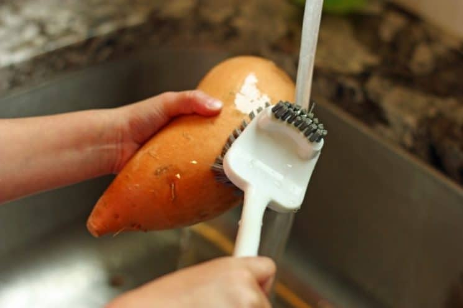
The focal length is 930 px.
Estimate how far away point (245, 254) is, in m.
0.623
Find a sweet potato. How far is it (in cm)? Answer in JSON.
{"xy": [187, 155], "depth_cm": 71.2}
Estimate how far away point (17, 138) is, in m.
0.779
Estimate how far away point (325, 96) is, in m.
0.933
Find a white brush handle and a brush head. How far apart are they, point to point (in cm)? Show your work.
White brush handle: pixel (250, 224), depth ≈ 64.1 cm
Brush head: pixel (279, 116), depth ≈ 68.2 cm
Gap across the image ≈ 7.9 cm
Depth gap = 68.2 - 64.1 = 4.1 cm
Distance = √(gap across the image² + depth gap²) = √(7.9² + 4.1²) = 8.9 cm
